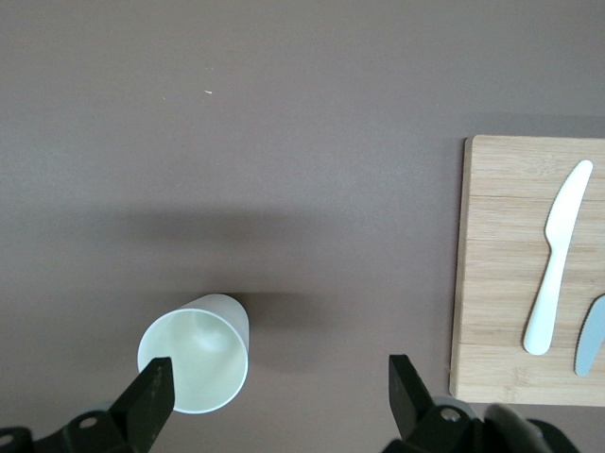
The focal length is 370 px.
### Exercise: find the lateral displacement from the fingertips to the white knife at (557,254). (Unit: metres)
0.231 m right.

### In the left-right direction, how far is the wooden cutting board at (510,275) from the fingers in metres?
Roughly 0.193 m right for the wooden cutting board at (510,275).

### Which direction, up or down in its own view, must the hand go to point right at the white knife at (557,254)?
Up.

### How far should you strafe to line up with the grey knife at (592,339) in metres?
0.267 m right, roughly.

### How deep is the grey knife at (592,339) relative to the fingertips, in the gripper's pointing direction in metres?
0.149 m forward.

### What advance is still needed to bring the fingertips level with the wooden cutting board at (510,275) in metres?
It's 0.153 m.

